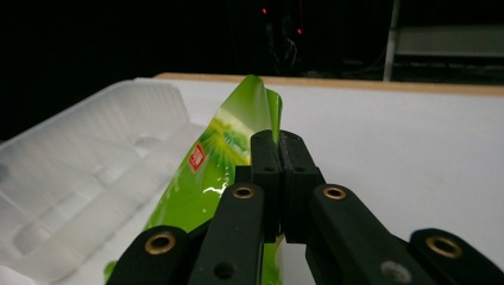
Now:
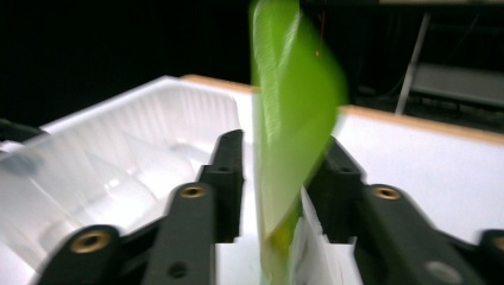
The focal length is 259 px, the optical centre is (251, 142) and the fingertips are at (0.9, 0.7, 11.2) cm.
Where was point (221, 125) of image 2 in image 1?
[173, 115]
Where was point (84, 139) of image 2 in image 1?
[45, 146]
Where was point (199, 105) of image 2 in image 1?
[150, 98]
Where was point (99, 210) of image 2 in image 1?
[69, 209]
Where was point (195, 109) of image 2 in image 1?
[149, 103]
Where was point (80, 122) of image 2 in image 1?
[37, 131]
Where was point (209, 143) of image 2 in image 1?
[167, 133]
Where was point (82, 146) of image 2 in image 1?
[44, 153]
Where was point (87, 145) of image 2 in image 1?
[49, 152]
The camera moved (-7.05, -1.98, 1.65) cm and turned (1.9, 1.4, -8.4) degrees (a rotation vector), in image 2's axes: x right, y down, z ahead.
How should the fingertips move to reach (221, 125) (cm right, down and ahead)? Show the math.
Same point in image 1: (173, 115)
Lens distortion: small
Without the rotation = (173, 115) rotated by (-1.9, -1.4, 8.4) degrees = (171, 112)
Disparity in x = 171 - 221 = -50 px
Pixels from centre = 171 - 251 = -80 px
Depth = (focal length × move right - pixels from centre × move ahead) / disparity = (259 × (-7.05) - (-80) × 1.65) / (-50) = (-1825.95 - (-132)) / (-50) = -1693.95 / (-50) = 33.9 cm
Right of the camera = (x - centre x) × depth / focal length = (221 - 251) × 33.9 / 259 = -3.9 cm
Down from the camera = (y - centre y) × depth / focal length = (125 - 142) × 33.9 / 259 = -2.2 cm
Offset = (right, down, depth) - fingertips = (-3.9, -2.2, 33.9) - (0.9, 0.7, 11.2) = (-4.8, -2.9, 22.7) cm
Would the fingertips close on that exact spot? no
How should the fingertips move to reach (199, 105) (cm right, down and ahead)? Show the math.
Same point in image 1: (150, 98)
Lens distortion: small
Without the rotation = (150, 98) rotated by (-1.9, -1.4, 8.4) degrees = (150, 92)
Disparity in x = 150 - 199 = -49 px
Pixels from centre = 150 - 251 = -101 px
Depth = (focal length × move right - pixels from centre × move ahead) / disparity = (259 × (-7.05) - (-101) × 1.65) / (-49) = (-1825.95 - (-166.65)) / (-49) = -1659.3 / (-49) = 33.9 cm
Right of the camera = (x - centre x) × depth / focal length = (199 - 251) × 33.9 / 259 = -6.8 cm
Down from the camera = (y - centre y) × depth / focal length = (105 - 142) × 33.9 / 259 = -4.8 cm
Offset = (right, down, depth) - fingertips = (-6.8, -4.8, 33.9) - (0.9, 0.7, 11.2) = (-7.7, -5.5, 22.7) cm
Would the fingertips close on that exact spot? no
